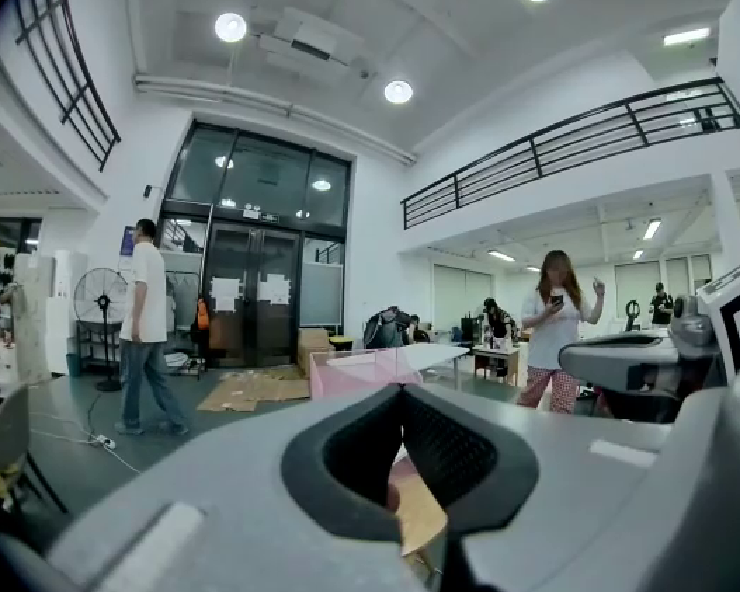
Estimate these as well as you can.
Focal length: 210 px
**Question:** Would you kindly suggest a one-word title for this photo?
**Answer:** Workspace

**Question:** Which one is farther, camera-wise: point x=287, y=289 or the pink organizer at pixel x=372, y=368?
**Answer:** point x=287, y=289

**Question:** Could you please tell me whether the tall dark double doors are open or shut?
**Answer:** They are shut

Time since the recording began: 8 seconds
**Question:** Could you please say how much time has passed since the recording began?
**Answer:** 8 seconds have passed since the recording began.

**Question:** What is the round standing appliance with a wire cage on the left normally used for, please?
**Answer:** Blowing air to cool people

